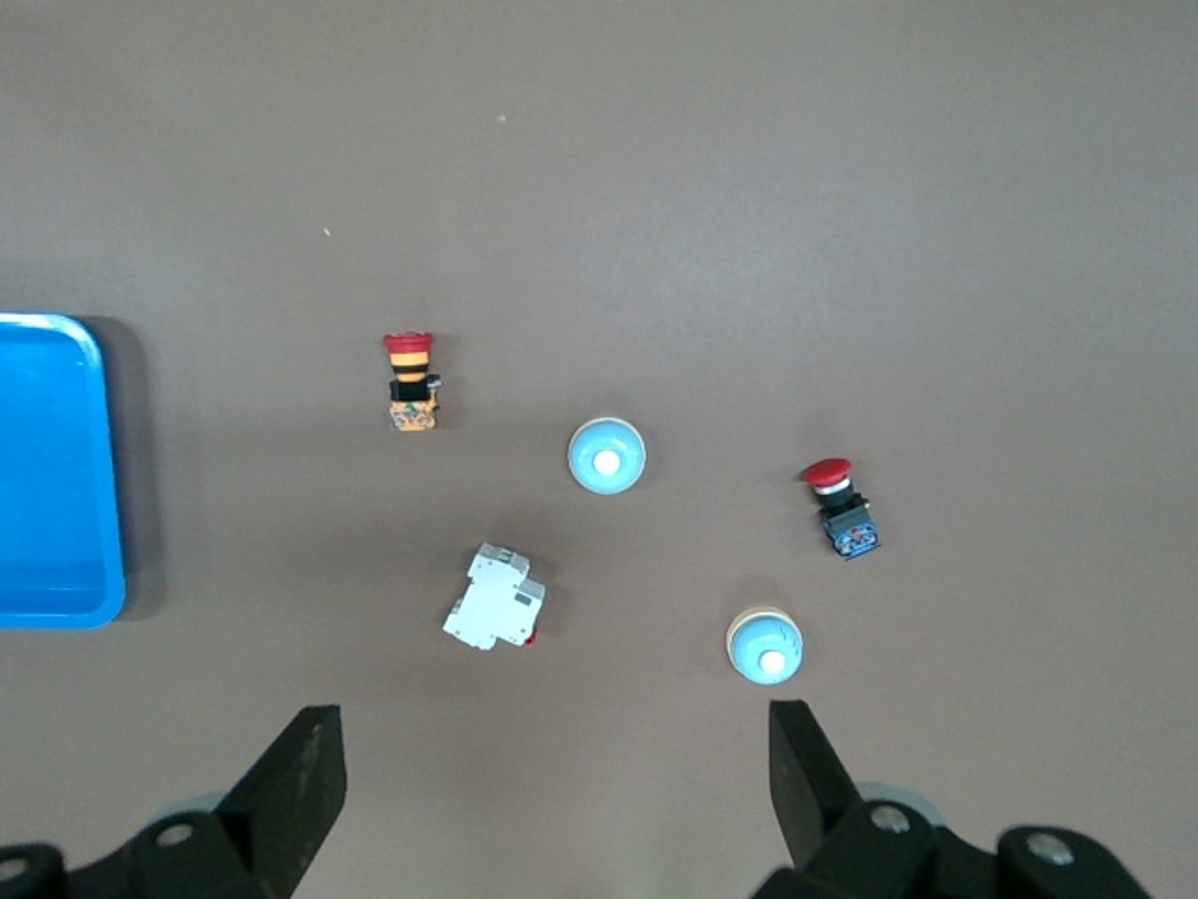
What width must the gripper clear to close on the light blue dome bell at (605, 448) (cm)? No need to be exact. Tell me briefly.

Probably around 6 centimetres.

need distance the blue tray at (60, 532) to the light blue dome bell at (605, 448)
(Unit: cm) No need to be exact. Tell me briefly.

Approximately 48 centimetres.

